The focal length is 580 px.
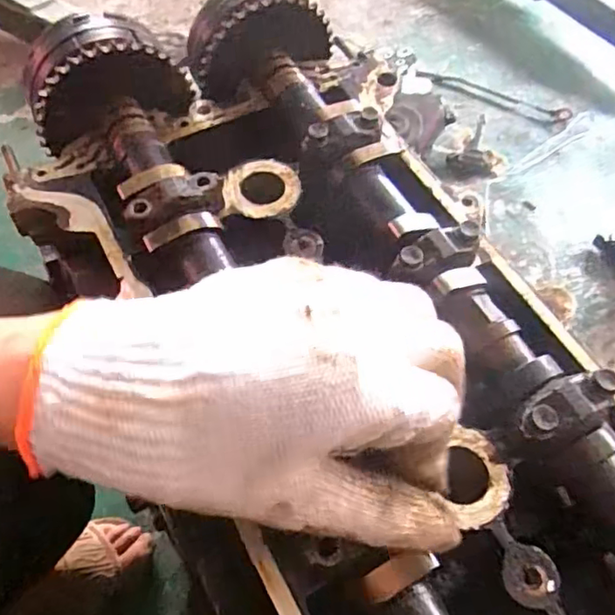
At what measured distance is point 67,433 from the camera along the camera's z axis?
16.4cm

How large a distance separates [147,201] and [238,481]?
16.2cm

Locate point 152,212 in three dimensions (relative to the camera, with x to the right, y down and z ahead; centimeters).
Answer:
(-7.4, -4.6, 27.8)

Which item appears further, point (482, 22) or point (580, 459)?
point (482, 22)

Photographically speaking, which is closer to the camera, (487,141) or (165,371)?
(165,371)

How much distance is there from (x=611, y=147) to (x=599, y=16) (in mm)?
412

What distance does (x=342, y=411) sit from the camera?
158 millimetres

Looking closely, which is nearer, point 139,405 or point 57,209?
point 139,405

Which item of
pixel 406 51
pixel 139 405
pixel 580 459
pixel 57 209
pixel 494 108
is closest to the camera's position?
pixel 139 405

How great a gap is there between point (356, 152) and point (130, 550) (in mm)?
586

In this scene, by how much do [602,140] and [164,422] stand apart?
1.332 m

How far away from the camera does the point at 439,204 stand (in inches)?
12.36

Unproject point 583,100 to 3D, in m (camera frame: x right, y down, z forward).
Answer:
(0.623, -0.466, 1.305)

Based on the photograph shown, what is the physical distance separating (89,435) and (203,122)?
227 millimetres

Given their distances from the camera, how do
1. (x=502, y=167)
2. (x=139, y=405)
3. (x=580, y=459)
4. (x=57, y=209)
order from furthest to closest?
1. (x=502, y=167)
2. (x=57, y=209)
3. (x=580, y=459)
4. (x=139, y=405)

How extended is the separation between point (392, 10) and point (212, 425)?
1569 mm

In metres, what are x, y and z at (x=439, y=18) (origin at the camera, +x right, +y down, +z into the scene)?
(0.342, -0.747, 1.498)

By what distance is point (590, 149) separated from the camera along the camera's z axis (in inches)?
48.28

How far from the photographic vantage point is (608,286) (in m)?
0.992

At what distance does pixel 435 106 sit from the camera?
33.89 inches

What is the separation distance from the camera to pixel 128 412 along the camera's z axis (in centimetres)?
16.1

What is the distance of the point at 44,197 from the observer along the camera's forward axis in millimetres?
306

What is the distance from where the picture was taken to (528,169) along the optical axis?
1177mm
